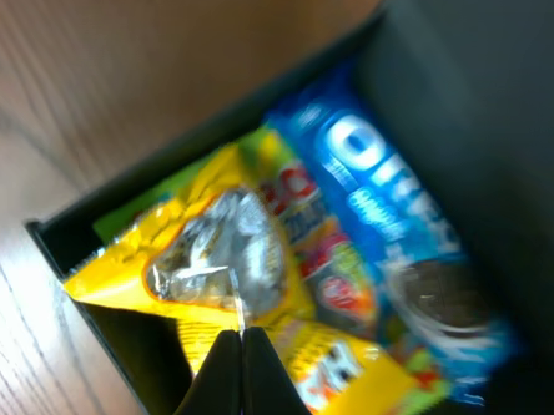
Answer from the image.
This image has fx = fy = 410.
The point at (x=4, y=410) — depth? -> about 9.2 inches
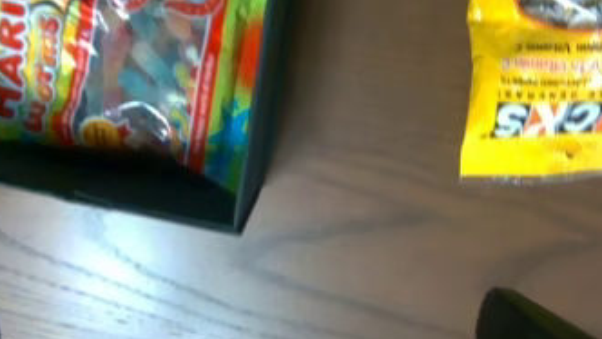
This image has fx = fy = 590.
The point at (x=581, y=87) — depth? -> about 11.5 inches
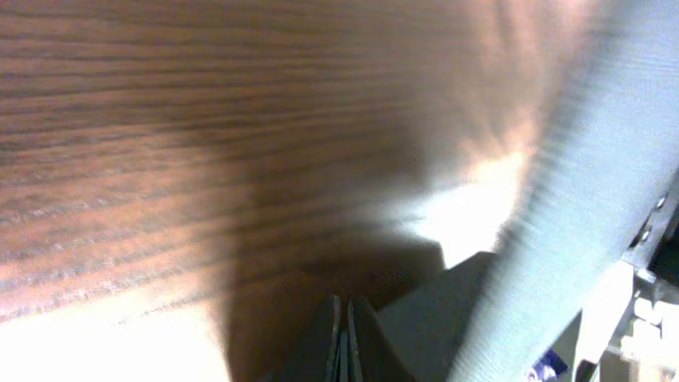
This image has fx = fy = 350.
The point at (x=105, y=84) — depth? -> about 4.8 inches
